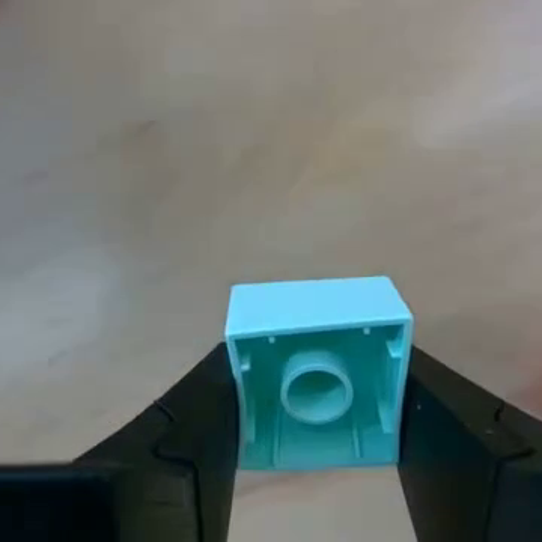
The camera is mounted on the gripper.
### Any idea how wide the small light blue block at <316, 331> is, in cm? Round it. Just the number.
3

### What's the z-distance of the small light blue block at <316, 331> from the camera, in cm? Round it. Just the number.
9

